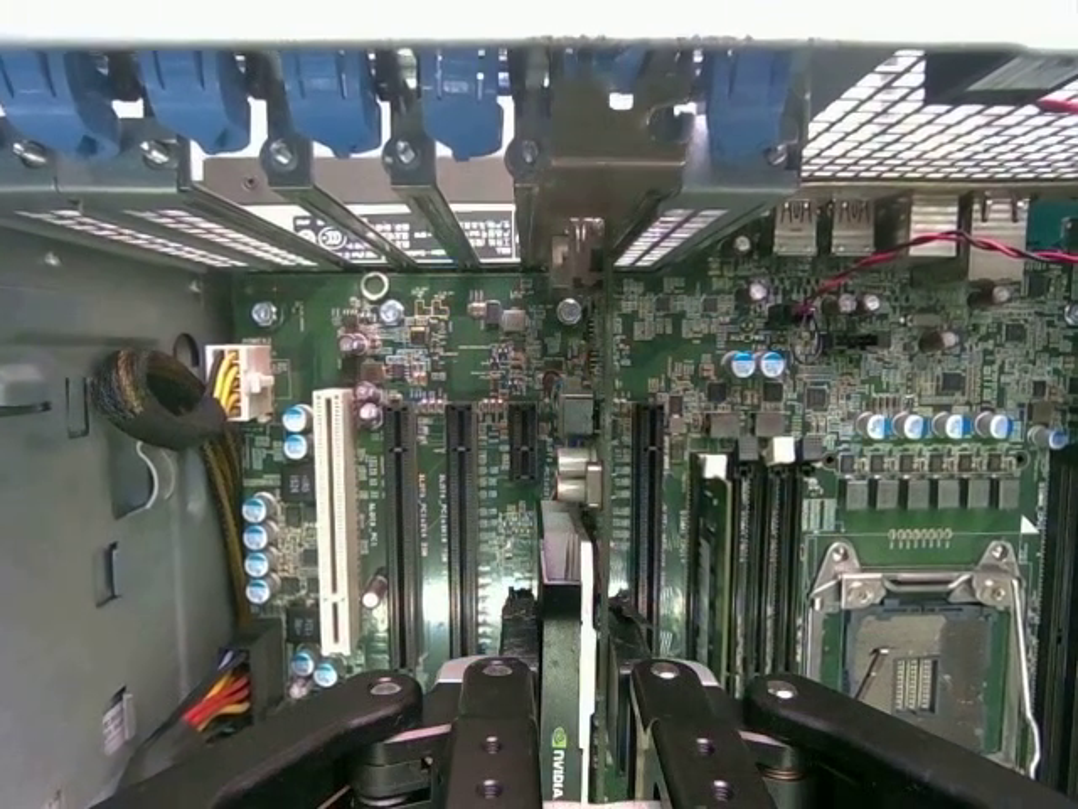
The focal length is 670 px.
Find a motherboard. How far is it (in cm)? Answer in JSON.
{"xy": [814, 492], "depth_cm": 22.5}
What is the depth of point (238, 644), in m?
0.210
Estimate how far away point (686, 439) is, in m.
0.223
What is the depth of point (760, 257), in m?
0.216
